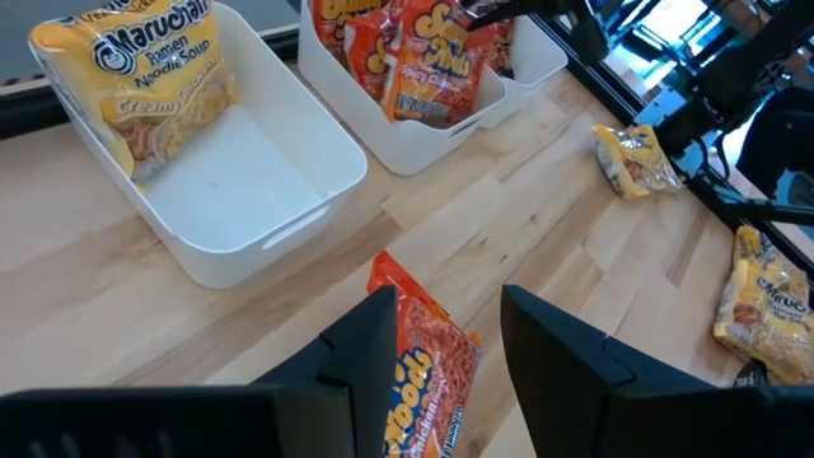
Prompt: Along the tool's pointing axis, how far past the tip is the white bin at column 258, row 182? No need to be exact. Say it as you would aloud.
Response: twenty-five centimetres

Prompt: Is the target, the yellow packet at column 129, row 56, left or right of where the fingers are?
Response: left

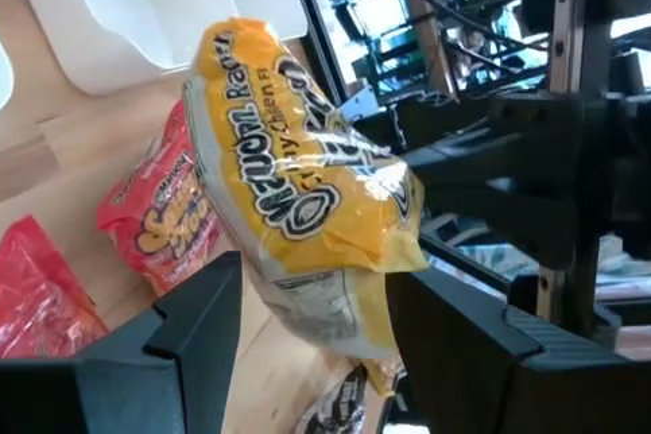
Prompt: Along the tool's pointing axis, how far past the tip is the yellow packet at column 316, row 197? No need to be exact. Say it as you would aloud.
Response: two centimetres

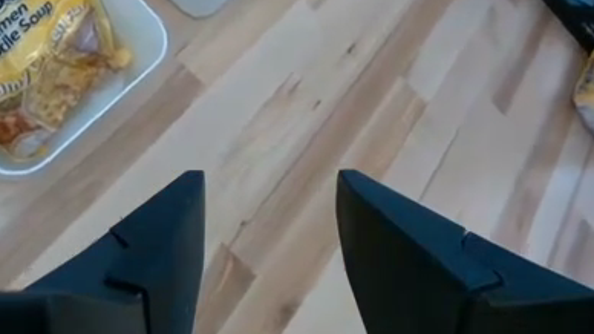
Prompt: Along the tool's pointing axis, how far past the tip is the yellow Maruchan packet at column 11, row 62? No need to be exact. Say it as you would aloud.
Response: nineteen centimetres

